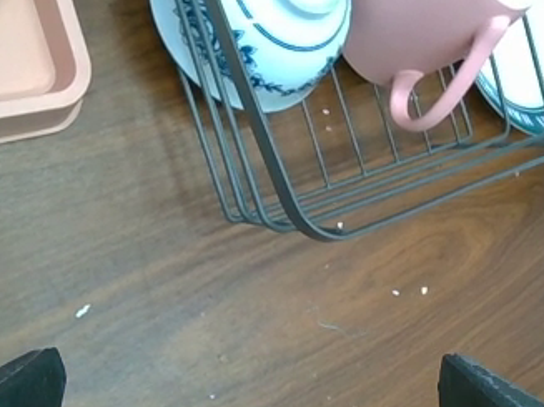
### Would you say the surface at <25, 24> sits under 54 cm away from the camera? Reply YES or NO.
YES

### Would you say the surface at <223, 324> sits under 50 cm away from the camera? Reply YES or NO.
YES

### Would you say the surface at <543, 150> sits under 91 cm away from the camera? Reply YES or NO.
YES

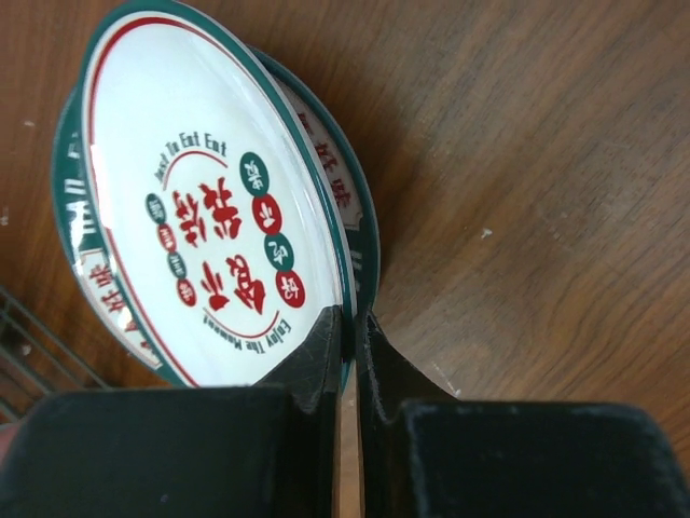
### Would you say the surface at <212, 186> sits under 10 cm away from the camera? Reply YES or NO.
NO

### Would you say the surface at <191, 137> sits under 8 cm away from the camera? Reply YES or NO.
NO

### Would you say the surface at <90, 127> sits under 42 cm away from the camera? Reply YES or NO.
YES

